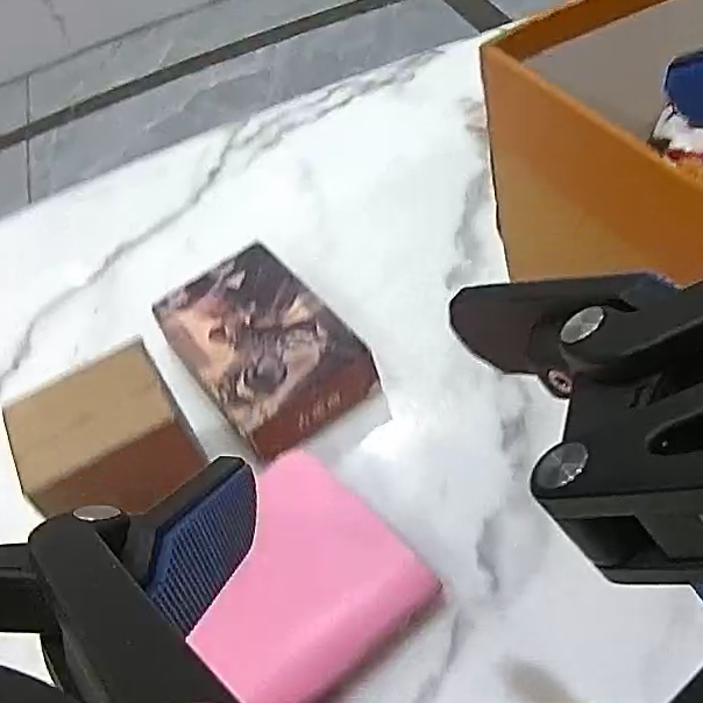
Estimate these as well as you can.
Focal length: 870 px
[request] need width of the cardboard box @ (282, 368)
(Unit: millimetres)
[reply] 56 mm.
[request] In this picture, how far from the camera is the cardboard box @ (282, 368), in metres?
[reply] 0.311 m.
